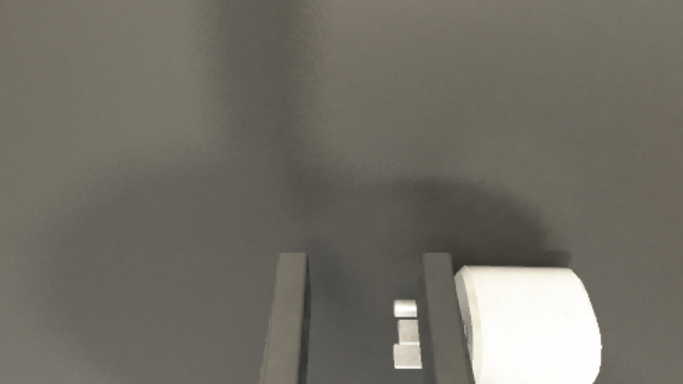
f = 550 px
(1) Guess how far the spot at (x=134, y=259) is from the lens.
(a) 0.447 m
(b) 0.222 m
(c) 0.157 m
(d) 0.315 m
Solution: (c)
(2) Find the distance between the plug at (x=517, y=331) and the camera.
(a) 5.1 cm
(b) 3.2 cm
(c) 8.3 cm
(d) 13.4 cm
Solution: (d)
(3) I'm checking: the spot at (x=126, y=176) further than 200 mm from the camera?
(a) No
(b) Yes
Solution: (a)
